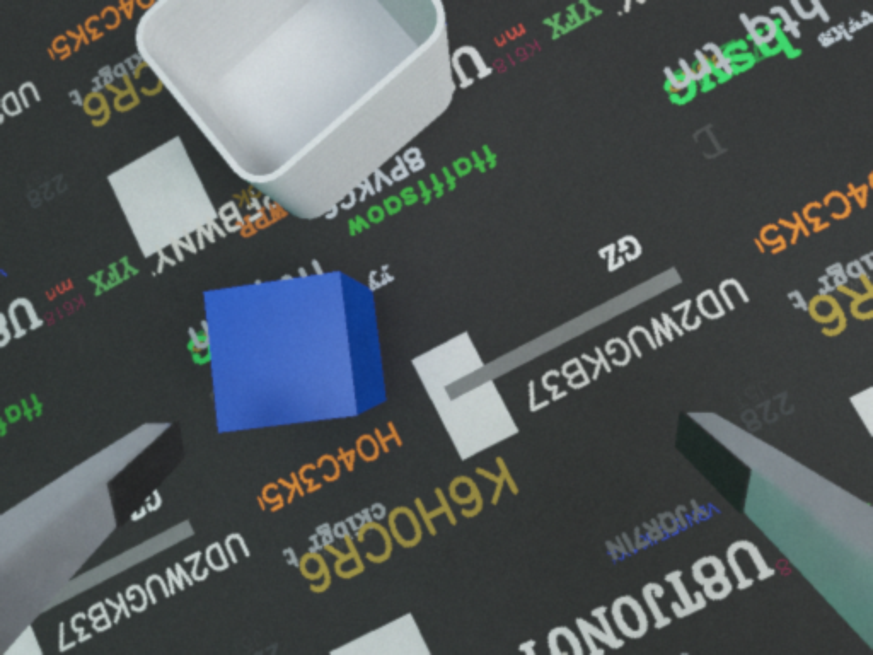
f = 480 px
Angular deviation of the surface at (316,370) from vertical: 90 degrees
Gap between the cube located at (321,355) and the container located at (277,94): 29 millimeters
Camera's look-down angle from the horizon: 84 degrees
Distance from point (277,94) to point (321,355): 108 millimeters
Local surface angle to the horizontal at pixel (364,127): 90 degrees
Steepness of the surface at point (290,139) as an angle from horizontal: 0 degrees
